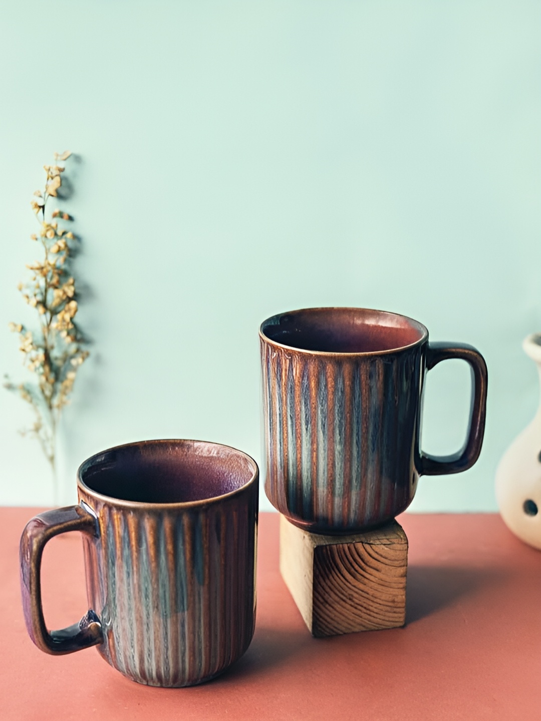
(1) For the dried flower sprig, is its width over 3 in?
Solution: no
(2) Ignore everything else; how wide is the wooden block?
Solution: 2.1 in
(3) So which is further, the dried flower sprig or the wooden block?
Solution: the dried flower sprig
(4) Length of the dried flower sprig?
Solution: 8.0 in
